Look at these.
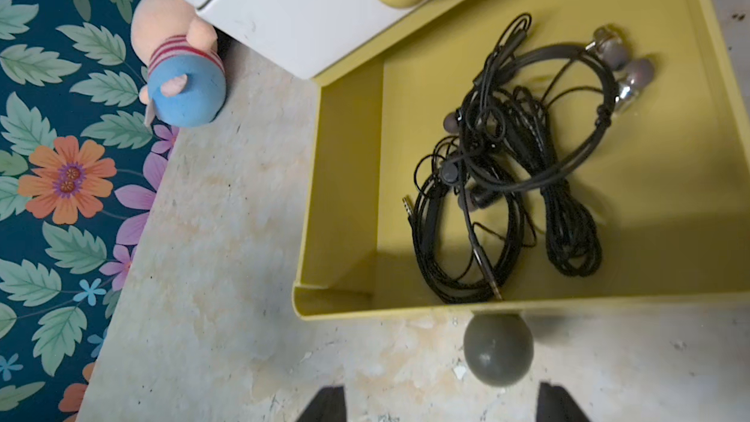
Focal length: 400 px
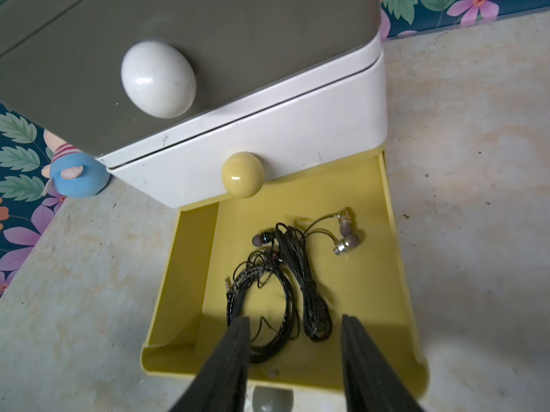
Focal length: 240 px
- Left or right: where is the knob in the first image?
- Right
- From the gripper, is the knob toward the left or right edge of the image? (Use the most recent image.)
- Left
